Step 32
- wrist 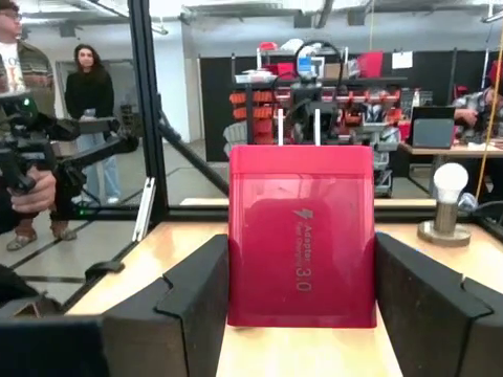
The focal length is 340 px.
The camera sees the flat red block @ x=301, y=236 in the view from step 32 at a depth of 0.10 meters.
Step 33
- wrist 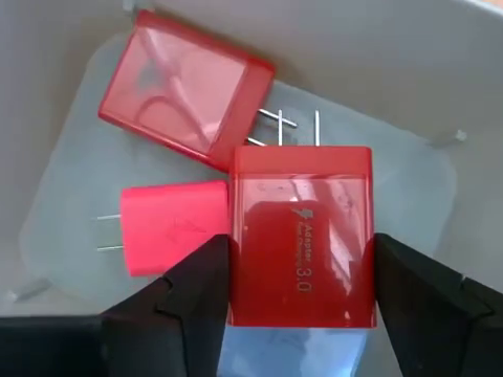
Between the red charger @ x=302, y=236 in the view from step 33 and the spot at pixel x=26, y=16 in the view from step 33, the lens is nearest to the red charger @ x=302, y=236 in the view from step 33.
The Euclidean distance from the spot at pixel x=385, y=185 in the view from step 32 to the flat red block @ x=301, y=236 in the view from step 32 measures 2.35 meters.
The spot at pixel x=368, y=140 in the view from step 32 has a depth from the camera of 2.18 meters.
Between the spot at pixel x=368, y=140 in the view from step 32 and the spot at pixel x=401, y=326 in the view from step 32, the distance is 2.25 meters.
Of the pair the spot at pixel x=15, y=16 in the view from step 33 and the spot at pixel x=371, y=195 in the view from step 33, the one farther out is the spot at pixel x=15, y=16 in the view from step 33.
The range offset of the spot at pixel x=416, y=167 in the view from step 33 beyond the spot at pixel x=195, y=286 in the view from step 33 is 0.08 meters.
